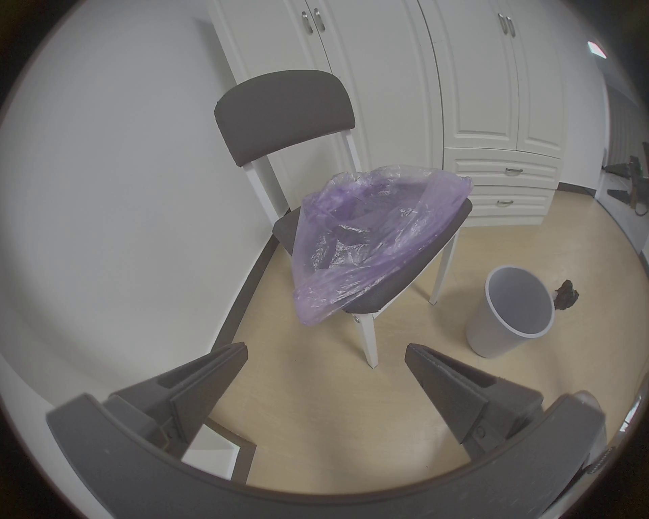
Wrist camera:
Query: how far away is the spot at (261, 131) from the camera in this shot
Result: The camera is 344 mm from the spot at (261, 131).
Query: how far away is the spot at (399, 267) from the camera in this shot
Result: The camera is 228 mm from the spot at (399, 267).
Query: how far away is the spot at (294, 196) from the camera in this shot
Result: The camera is 897 mm from the spot at (294, 196).
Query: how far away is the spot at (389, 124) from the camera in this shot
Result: The camera is 569 mm from the spot at (389, 124).
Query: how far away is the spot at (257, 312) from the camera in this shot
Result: The camera is 815 mm from the spot at (257, 312).
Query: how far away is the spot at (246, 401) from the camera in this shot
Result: The camera is 512 mm from the spot at (246, 401).
